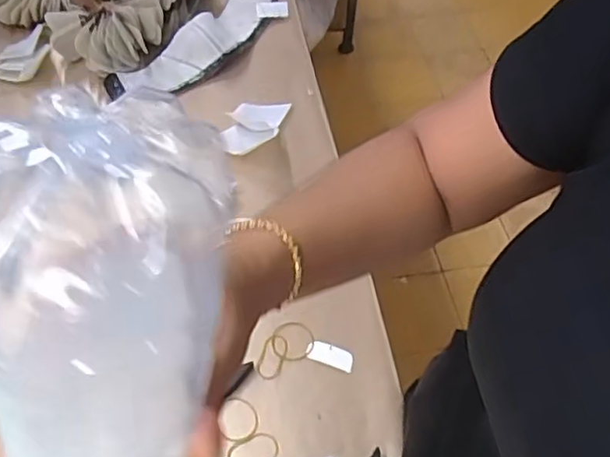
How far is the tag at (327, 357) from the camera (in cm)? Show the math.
Opposite edges: (308, 348), (353, 364)
True size ~ 5.3 cm
Size in the image = sqrt((353 - 308)**2 + (364 - 348)**2) = 48 px
Focal length ~ 610 px
Distance from the camera = focal length * true size / size in the image = 610 * 5.3 / 48 = 67.4 cm
